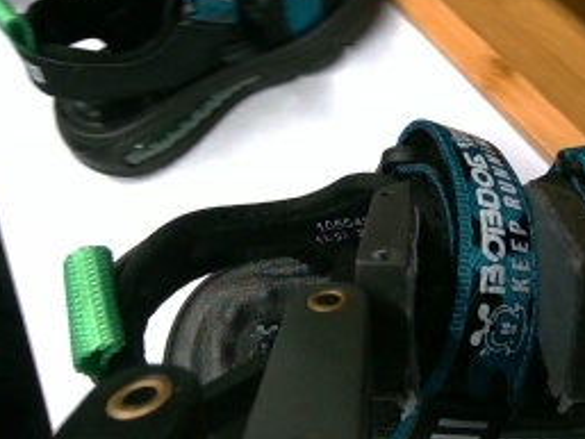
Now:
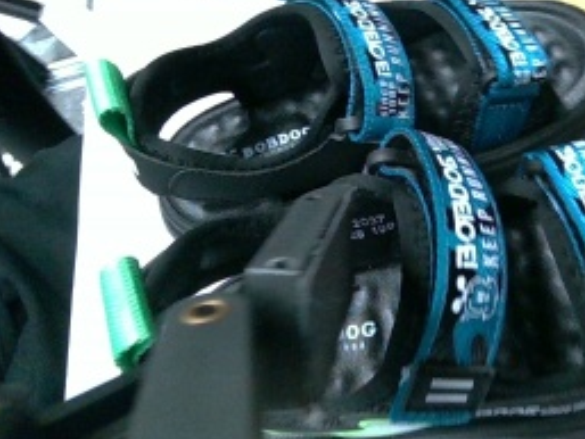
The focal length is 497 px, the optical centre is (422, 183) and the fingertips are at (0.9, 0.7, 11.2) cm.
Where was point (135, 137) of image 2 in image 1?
[35, 45]
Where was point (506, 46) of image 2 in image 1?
out of view
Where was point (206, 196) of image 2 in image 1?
[97, 93]
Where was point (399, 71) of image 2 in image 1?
out of view
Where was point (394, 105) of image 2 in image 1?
out of view
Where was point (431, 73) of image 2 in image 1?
out of view
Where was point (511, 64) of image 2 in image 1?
out of view
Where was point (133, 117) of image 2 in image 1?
[31, 29]
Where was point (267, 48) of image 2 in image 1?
out of view
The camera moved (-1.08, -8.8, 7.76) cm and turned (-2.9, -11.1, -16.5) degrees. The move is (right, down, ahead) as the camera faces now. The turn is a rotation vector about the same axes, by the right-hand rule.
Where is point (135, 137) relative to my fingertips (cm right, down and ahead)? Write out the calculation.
Match in image 1: (35, 45)
Lens distortion: small
Without the rotation = (35, 45) rotated by (2.9, 11.1, 16.5) degrees = (215, -48)
Disparity in y = -48 - 137 = -185 px
Pixels from centre = -48 - 183 = -231 px
Depth = (focal length * move down - pixels from centre * move ahead) / disparity = (497 * (-8.8) - (-231) * 7.76) / (-185) = (-4373.6 - (-1792.56)) / (-185) = -2581.04 / (-185) = 14.0 cm
Right of the camera = (x - centre x) * depth / focal length = (135 - 422) * 14.0 / 497 = -8.1 cm
Down from the camera = (y - centre y) * depth / focal length = (137 - 183) * 14.0 / 497 = -1.3 cm
Offset = (right, down, depth) - fingertips = (-8.1, -1.3, 14.0) - (0.9, 0.7, 11.2) = (-9.0, -2.0, 2.8) cm
Between the fingers? no
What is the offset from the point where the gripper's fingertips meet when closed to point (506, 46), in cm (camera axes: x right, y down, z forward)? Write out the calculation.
Match in image 1: out of view, so can't triangulate
Depth ~ 15.8 cm
Right of the camera = (x - centre x) * depth / focal length = (506 - 422) * 15.8 / 497 = 2.7 cm
Down from the camera = (y - centre y) * depth / focal length = (46 - 183) * 15.8 / 497 = -4.4 cm
Offset = (right, down, depth) - fingertips = (2.7, -4.4, 15.8) - (0.9, 0.7, 11.2) = (1.8, -5.1, 4.6) cm
Between the fingers? no
